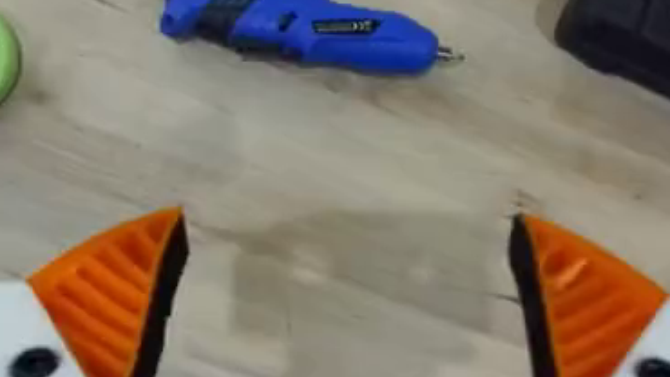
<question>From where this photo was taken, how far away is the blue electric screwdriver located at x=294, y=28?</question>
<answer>About 47.4 cm.</answer>
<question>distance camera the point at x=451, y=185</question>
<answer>Looks like 52.7 cm.</answer>
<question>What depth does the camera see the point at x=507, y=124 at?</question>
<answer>53.7 cm, roughly.</answer>
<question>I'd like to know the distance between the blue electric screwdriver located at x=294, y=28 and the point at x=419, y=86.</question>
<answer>About 11.6 cm apart.</answer>
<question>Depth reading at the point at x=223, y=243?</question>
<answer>Roughly 50.0 cm from the viewpoint.</answer>
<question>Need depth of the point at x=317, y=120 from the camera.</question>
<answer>Approximately 51.6 cm.</answer>
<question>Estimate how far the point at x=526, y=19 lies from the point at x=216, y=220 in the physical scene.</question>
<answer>~29.9 cm</answer>
